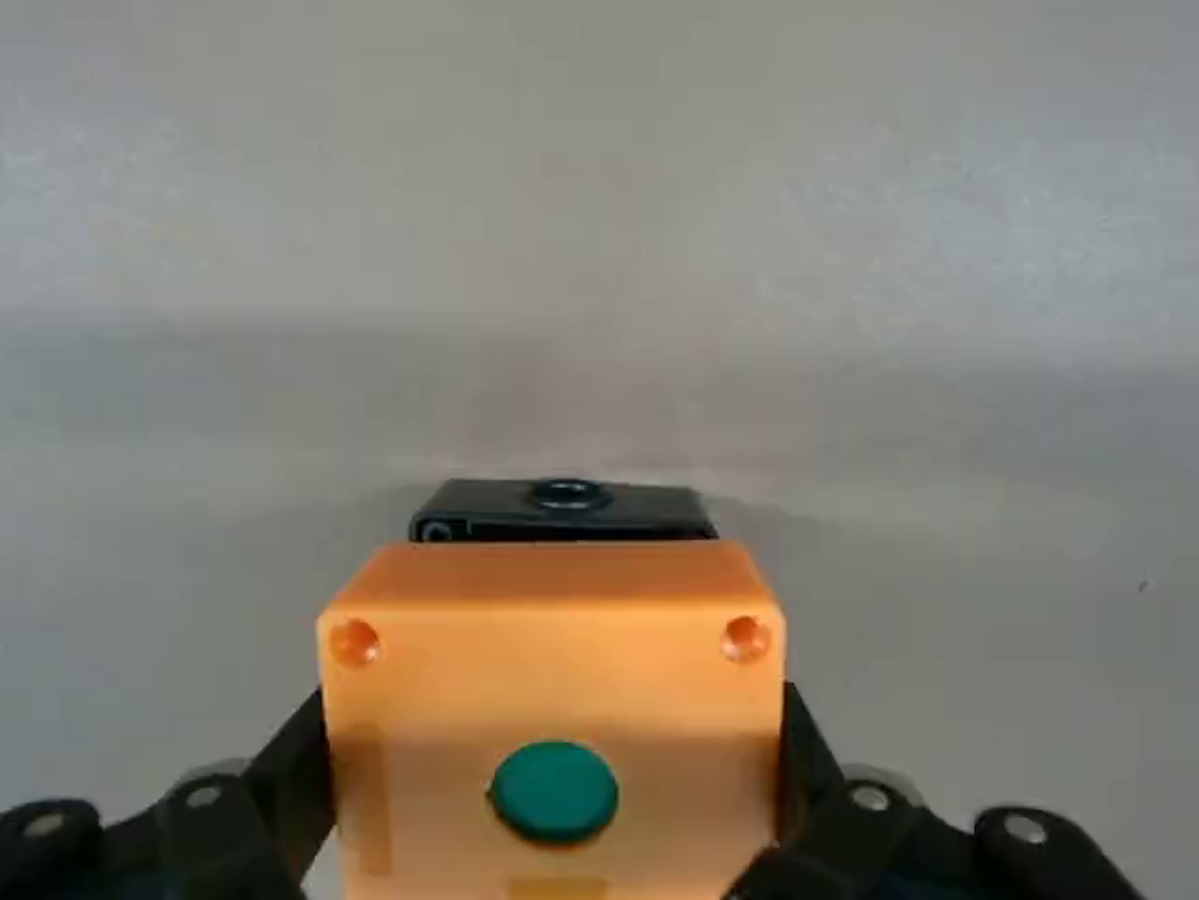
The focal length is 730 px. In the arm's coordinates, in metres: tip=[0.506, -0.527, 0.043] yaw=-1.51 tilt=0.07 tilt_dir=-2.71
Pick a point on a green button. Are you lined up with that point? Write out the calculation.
Green button: pixel (553, 794)
Where the gripper would land: (564, 696)
Offset right in the picture ≈ 0.000 m
Offset up in the picture ≈ 0.002 m
Picture right, in the arm's axes = (cos(yaw), sin(yaw)) = (cos(-1.51), sin(-1.51)) = (0.061, -0.998)
Picture up, in the arm's axes = (-sin(yaw), cos(yaw)) = (0.998, 0.061)
Move = offset right × picture right + offset up × picture up = 0.000 × (0.061, -0.998) + 0.002 × (0.998, 0.061) = (0.002, 0.000) m
New position = tip + move = (0.506, -0.527) + (0.002, 0.000) = (0.508, -0.527) m
Length of the move = √(0.002² + 0.000²) = 0.002 m
Lined up (within 0.02 m)? 0.002 < 0.02, so yes
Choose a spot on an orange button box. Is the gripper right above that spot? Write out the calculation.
Orange button box: pixel (553, 657)
Where the gripper would land: (564, 696)
Offset right in the picture ≈ 0.001 m
Offset up in the picture ≈ 0.026 m
Picture right, in the arm's axes = (cos(yaw), sin(yaw)) = (cos(-1.51), sin(-1.51)) = (0.061, -0.998)
Picture up, in the arm's axes = (-sin(yaw), cos(yaw)) = (0.998, 0.061)
Move = offset right × picture right + offset up × picture up = 0.001 × (0.061, -0.998) + 0.026 × (0.998, 0.061) = (0.026, 0.001) m
New position = tip + move = (0.506, -0.527) + (0.026, 0.001) = (0.532, -0.526) m
Length of the move = √(0.026² + 0.001²) = 0.026 m
Lined up (within 0.02 m)? 0.026 ≥ 0.02, so no
